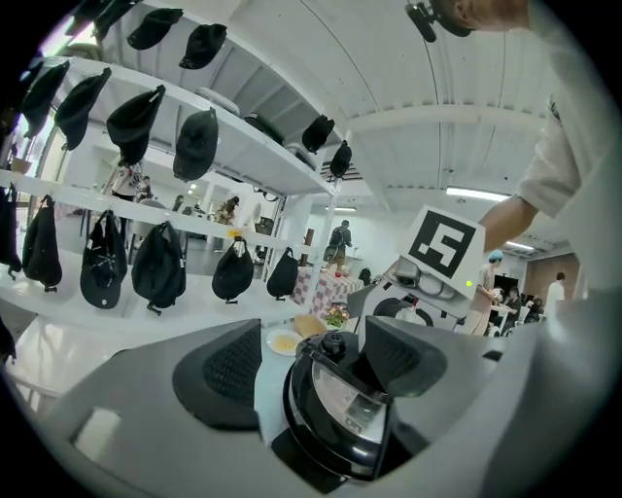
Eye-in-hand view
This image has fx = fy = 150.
Distance from the spot at pixel (x=403, y=170) to the spot at pixel (x=290, y=173) in m?
Answer:
2.74 m.
distance camera the spot at pixel (x=328, y=295)
Use m.
Answer:
1.26 m.
Looking at this photo, what's the depth of the spot at pixel (x=397, y=184) in m?
Answer:
3.03 m.
Range to the spot at pixel (x=249, y=138) in m?
Answer:
0.51 m.
I'd like the distance from the camera to the spot at pixel (x=403, y=170). Use m.
Answer:
2.45 m.
What depth would a depth sensor at the camera report for the spot at pixel (x=219, y=195) in m?
Answer:
4.65 m.
Guess how far the spot at pixel (x=400, y=233) is from the lens. Use m.
Answer:
3.96 m.
Distance, the spot at pixel (x=328, y=295) to the spot at pixel (x=249, y=138) in m?
Answer:
1.23 m.
